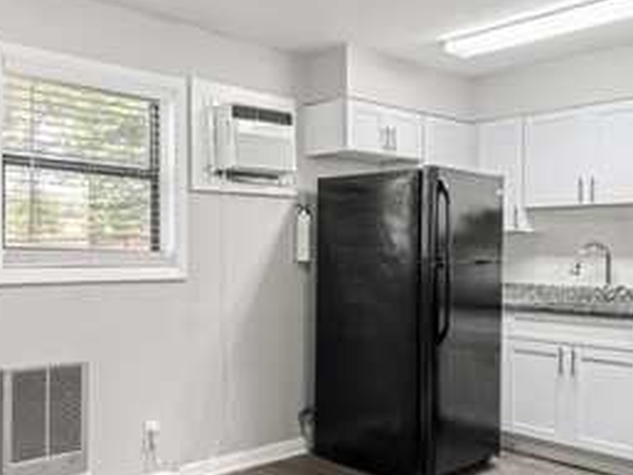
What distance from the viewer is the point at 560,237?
16.6 feet

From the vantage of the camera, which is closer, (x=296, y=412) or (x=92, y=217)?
(x=92, y=217)

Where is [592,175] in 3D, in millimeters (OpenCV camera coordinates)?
(1687, -378, 4716)

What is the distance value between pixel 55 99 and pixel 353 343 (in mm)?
2179

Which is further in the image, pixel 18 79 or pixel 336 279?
pixel 336 279

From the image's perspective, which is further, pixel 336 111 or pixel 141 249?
pixel 336 111

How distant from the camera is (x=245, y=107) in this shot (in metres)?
3.94

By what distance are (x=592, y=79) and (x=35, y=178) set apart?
356 centimetres

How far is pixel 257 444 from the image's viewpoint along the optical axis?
4.05 m

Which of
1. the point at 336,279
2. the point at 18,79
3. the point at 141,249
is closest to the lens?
the point at 18,79

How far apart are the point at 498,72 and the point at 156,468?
3.65m

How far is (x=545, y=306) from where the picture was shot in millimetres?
4561

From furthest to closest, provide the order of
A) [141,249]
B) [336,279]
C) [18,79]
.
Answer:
[336,279], [141,249], [18,79]

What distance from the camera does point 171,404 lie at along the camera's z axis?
357 cm

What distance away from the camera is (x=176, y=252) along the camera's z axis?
364 centimetres

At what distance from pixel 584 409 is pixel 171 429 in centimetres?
242

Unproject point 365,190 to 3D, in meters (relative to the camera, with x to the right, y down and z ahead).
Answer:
(0.25, -0.27, 4.08)

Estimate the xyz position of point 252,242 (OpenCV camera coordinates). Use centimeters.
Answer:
(-42, 4, 406)

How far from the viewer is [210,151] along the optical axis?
12.5 feet

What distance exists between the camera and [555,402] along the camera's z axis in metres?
4.38

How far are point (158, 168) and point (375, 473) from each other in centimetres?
213

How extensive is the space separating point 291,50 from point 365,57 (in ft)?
1.52

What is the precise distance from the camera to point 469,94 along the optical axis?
5316mm
